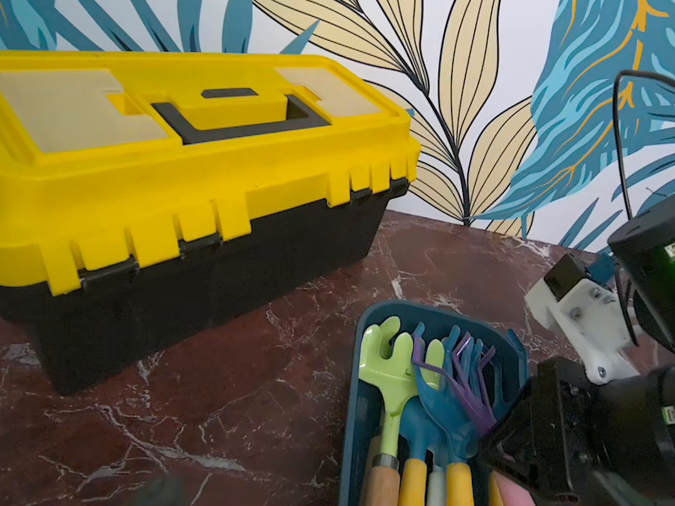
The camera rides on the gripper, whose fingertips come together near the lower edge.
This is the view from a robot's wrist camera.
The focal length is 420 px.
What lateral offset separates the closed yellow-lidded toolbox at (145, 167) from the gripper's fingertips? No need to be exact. left: 14 cm
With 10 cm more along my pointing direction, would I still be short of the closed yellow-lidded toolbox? yes
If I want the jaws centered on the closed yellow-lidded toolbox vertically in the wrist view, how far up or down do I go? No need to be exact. up: 2 cm
